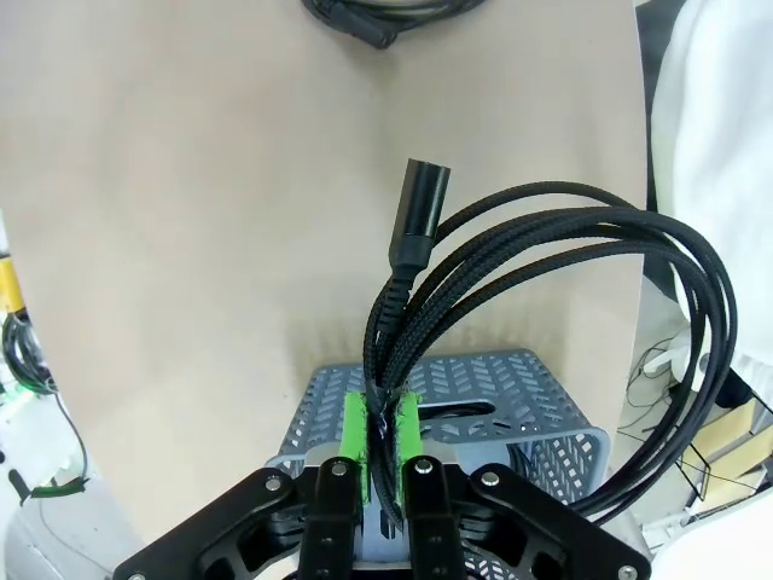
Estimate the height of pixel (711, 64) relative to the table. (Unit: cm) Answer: roughly 5.6 cm
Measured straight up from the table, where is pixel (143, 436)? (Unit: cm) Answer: roughly 0.0 cm
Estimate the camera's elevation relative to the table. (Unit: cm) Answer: roughly 32.0 cm
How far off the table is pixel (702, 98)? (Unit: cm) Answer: roughly 5.1 cm
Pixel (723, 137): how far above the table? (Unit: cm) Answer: roughly 6.1 cm
